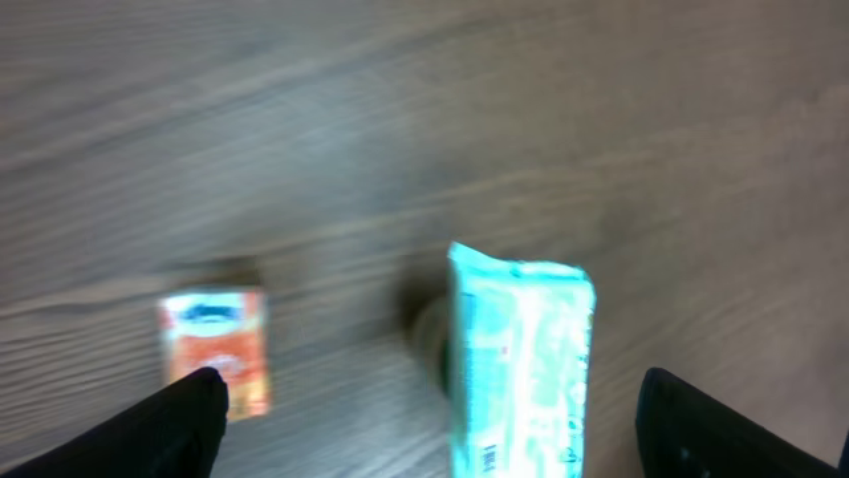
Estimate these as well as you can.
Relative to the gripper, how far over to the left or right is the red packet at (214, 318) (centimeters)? In the left-right direction, the red packet at (214, 318) is displaced from the claw by 11.9cm left.
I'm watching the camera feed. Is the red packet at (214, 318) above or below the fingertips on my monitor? In the photo, the red packet at (214, 318) is above the fingertips.
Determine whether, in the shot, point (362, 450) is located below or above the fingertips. Point (362, 450) appears below the fingertips in the shot.
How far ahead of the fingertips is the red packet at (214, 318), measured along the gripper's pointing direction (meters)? Measured along the approach axis, the fingertips are short of the red packet at (214, 318) by 0.127m.
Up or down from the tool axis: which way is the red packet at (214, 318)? For pointing at the red packet at (214, 318), the required vertical shift in the gripper's own frame is down.
